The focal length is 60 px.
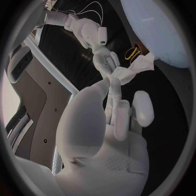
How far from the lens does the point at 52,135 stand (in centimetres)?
81.9

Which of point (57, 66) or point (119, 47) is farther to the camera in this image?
point (57, 66)

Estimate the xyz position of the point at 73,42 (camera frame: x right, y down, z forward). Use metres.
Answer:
(-0.511, -0.880, 0.823)

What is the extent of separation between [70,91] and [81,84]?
0.34m

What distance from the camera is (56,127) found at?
92.3 cm

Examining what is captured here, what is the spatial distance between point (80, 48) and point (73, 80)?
2.522 ft

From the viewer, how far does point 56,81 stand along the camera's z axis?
1.15 meters

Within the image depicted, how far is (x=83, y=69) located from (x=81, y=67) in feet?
0.22

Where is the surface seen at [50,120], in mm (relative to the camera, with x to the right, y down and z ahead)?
(-1005, 377, 866)

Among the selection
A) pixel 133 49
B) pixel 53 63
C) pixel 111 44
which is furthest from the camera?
pixel 53 63

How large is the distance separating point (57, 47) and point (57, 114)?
1.23 metres

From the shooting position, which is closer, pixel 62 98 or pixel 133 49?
pixel 133 49

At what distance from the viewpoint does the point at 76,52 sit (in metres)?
0.96

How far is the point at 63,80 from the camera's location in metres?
1.30

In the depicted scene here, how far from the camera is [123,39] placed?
0.69 metres

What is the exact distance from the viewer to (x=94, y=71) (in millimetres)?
1212

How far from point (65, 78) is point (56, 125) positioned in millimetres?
1019

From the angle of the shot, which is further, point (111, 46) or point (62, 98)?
point (62, 98)

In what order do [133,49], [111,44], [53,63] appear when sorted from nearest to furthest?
[133,49] → [111,44] → [53,63]

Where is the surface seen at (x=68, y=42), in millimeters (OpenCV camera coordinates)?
(-618, -907, 819)

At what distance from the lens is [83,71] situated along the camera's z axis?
1.25 metres

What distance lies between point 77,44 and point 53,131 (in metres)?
1.50

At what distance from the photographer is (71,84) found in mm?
1486
